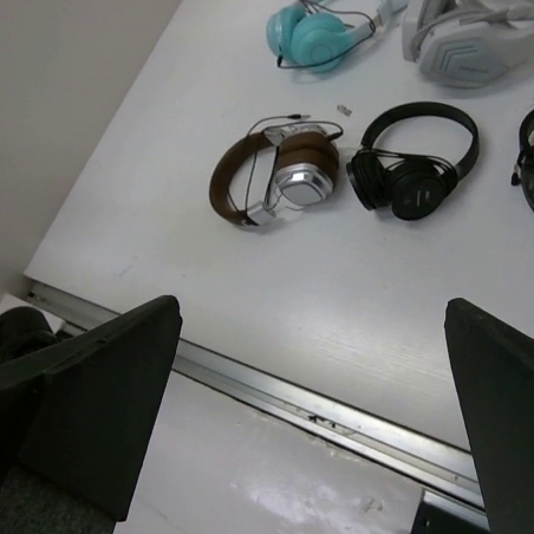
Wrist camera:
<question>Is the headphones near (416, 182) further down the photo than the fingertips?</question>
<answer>No</answer>
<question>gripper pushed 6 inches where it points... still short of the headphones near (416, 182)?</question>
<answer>Yes</answer>
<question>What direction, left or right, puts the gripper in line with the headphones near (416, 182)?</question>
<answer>Right</answer>
